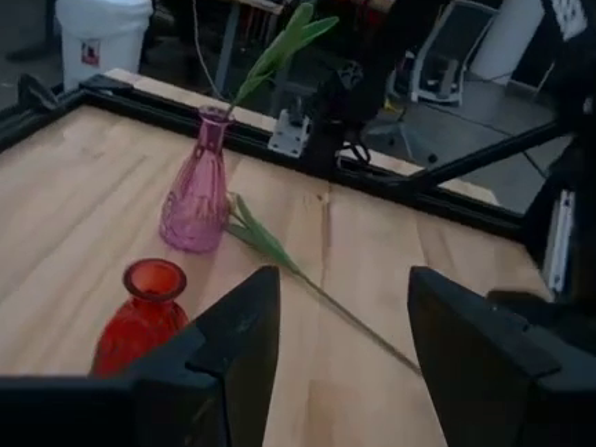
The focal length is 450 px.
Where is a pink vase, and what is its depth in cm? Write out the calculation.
Location: (197, 206)
Opposite edges: (182, 250), (226, 119)
Size in the image = sqrt((226 - 182)^2 + (250 - 119)^2) = 138 px
Physical size: about 14.3 cm
Depth = focal length * physical size / size in the image = 450 * 14.3 / 138 = 46.6 cm
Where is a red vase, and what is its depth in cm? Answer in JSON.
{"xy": [148, 320], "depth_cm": 27.5}
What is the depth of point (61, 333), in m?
0.346
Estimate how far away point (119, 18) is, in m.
2.203
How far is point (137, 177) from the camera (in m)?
0.550
